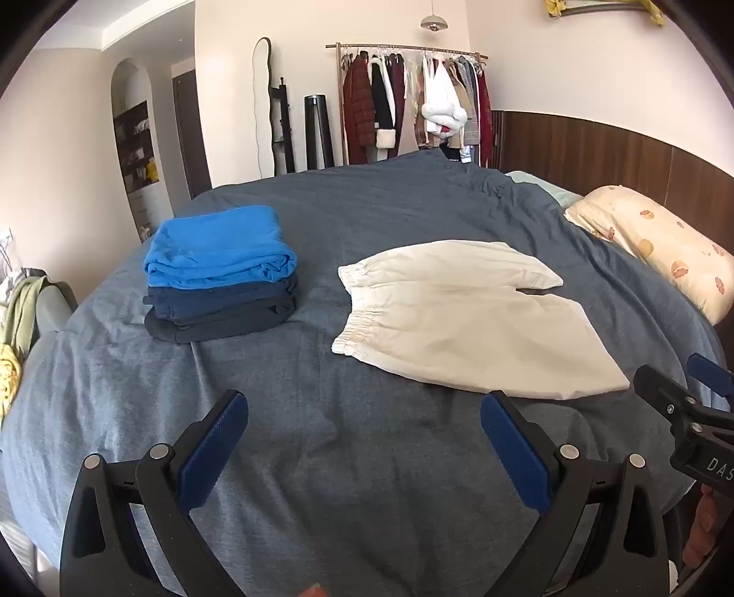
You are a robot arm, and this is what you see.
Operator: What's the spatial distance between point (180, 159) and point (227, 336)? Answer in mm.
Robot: around 3568 millimetres
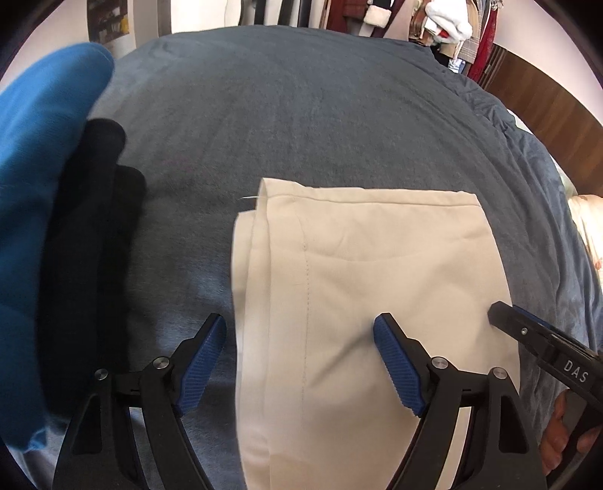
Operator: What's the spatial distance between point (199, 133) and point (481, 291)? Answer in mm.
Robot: around 281 millimetres
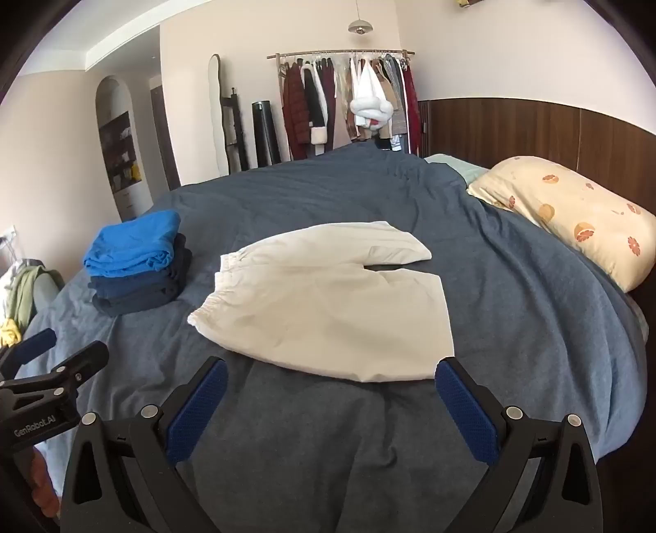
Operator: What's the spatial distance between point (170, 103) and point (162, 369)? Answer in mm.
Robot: around 2320 millimetres
